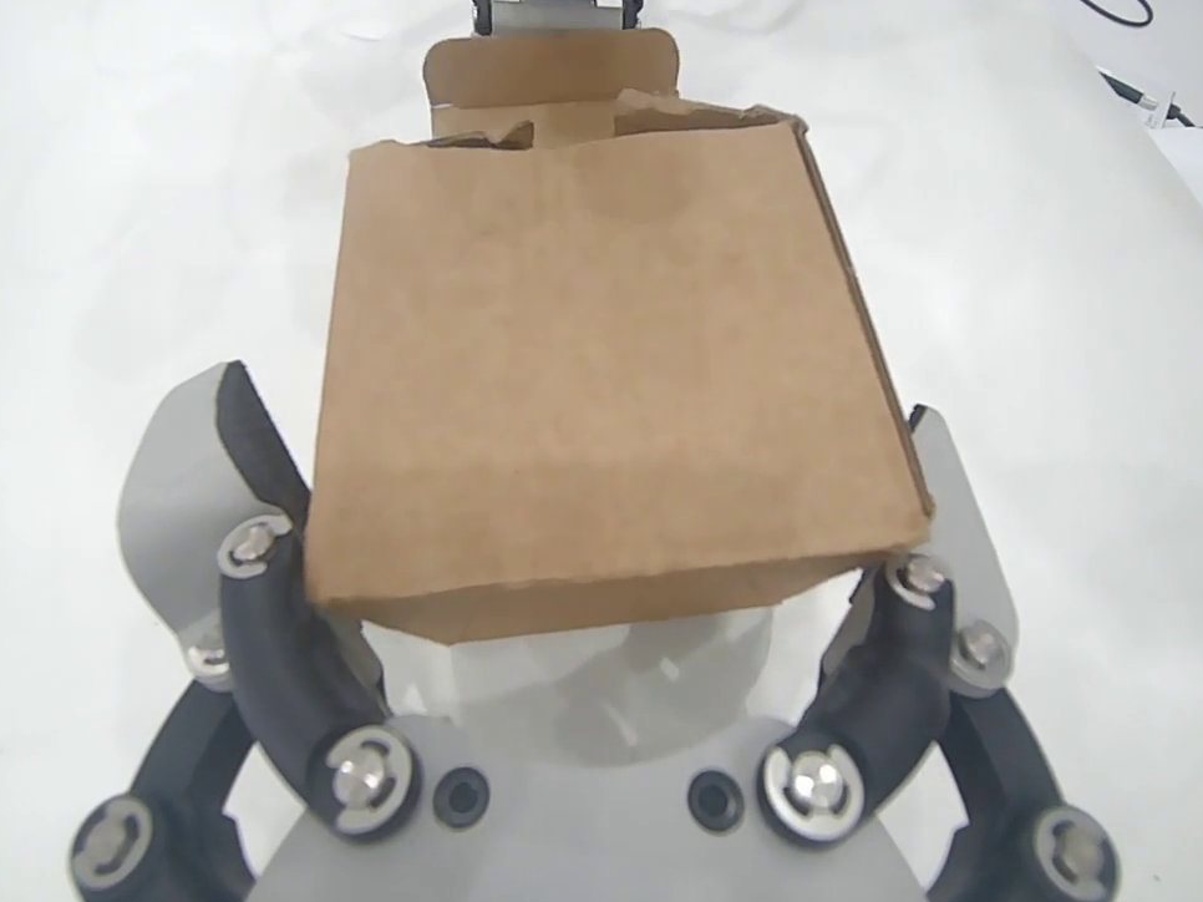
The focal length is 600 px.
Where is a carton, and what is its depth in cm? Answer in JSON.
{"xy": [589, 384], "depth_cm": 8.5}
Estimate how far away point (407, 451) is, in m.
0.081
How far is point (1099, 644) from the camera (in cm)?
14.1
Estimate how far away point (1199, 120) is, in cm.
100.1
